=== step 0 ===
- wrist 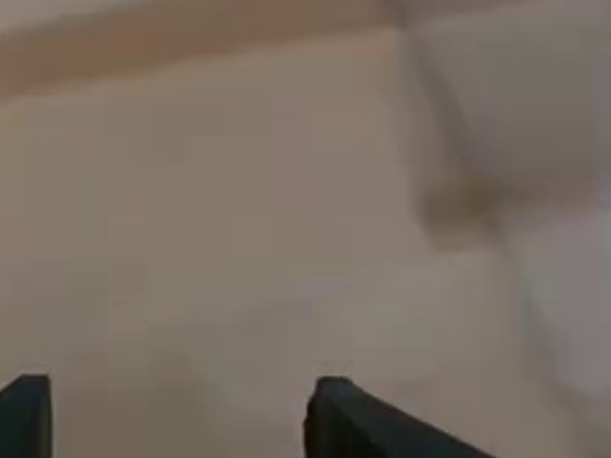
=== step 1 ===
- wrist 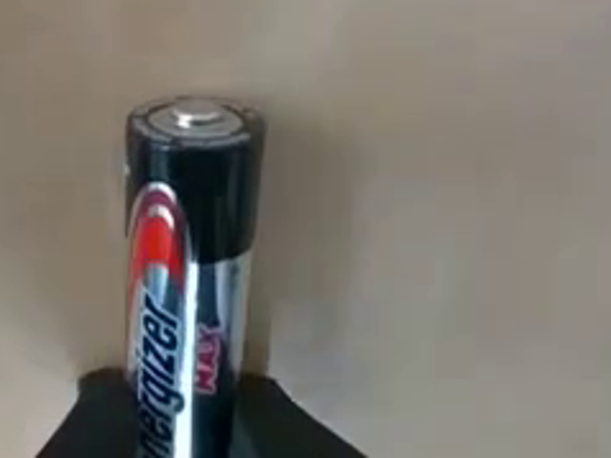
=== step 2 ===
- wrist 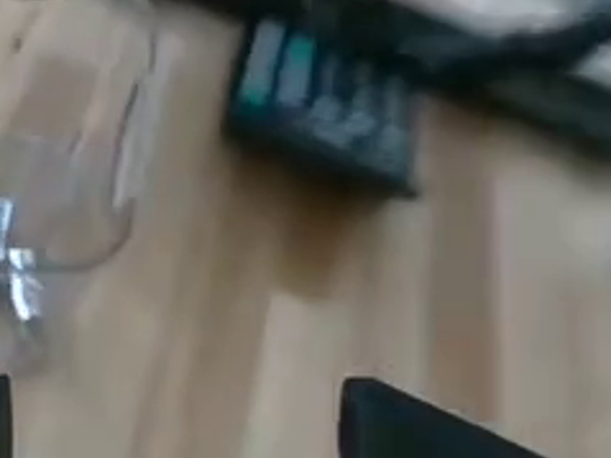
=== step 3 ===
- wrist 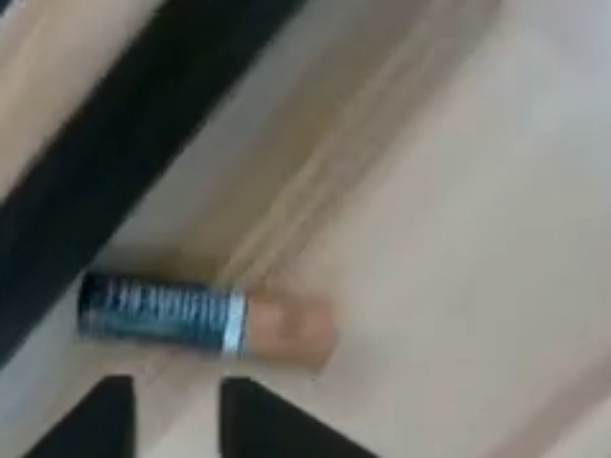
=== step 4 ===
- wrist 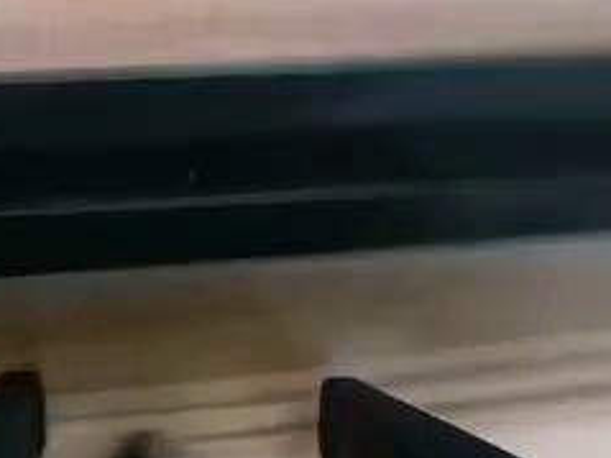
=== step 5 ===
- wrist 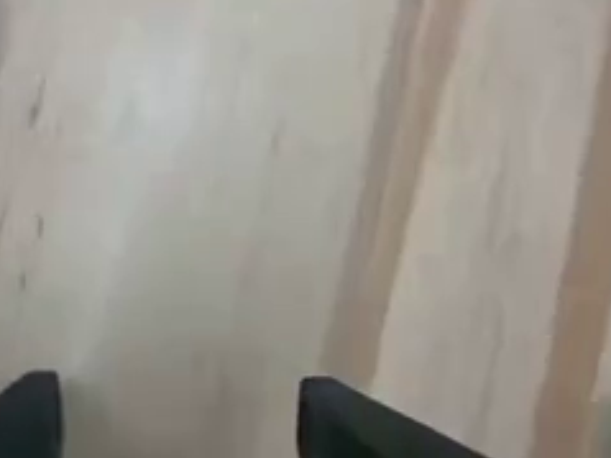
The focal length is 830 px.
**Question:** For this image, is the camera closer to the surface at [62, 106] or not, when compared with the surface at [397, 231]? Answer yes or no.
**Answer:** Yes

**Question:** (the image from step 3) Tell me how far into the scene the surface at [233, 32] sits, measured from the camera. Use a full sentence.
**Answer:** The surface at [233, 32] is at a depth of 16.0 cm.

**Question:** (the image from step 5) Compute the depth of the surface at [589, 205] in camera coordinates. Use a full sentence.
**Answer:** Along the camera's viewing axis, the surface at [589, 205] is 15.1 cm out.

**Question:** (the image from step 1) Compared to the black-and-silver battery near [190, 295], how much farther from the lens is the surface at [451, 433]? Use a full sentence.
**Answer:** Behind the black-and-silver battery near [190, 295], at a greater camera distance, sits the surface at [451, 433], by 3.9 cm.

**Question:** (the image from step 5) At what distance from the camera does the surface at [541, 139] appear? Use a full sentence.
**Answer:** The camera sees the surface at [541, 139] at a depth of 14.6 cm.

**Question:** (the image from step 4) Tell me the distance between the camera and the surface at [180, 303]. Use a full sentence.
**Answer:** The surface at [180, 303] lies at roughly 9.9 cm from the camera.

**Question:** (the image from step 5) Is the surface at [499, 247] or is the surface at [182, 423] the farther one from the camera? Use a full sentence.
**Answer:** When the surface at [499, 247] and the surface at [182, 423] are compared by camera distance, the farther is the surface at [499, 247].

